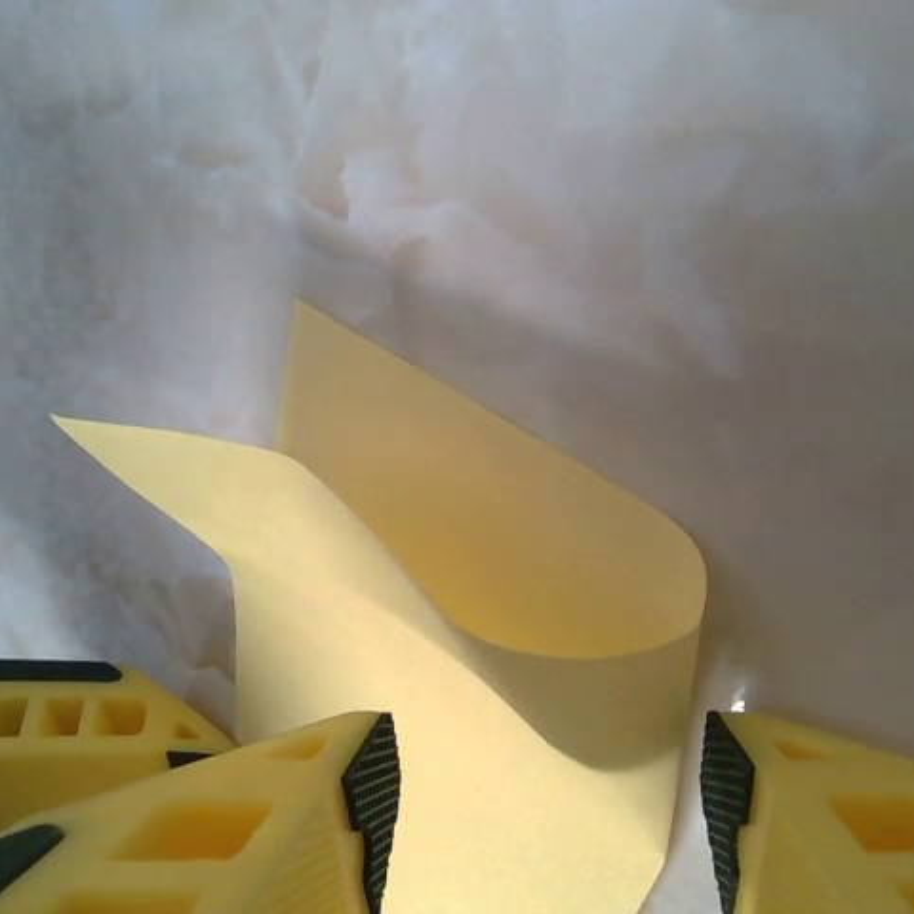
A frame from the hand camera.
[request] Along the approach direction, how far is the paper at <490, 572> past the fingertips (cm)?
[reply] Approximately 3.0 centimeters.
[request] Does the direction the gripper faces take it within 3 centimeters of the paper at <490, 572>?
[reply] Yes.
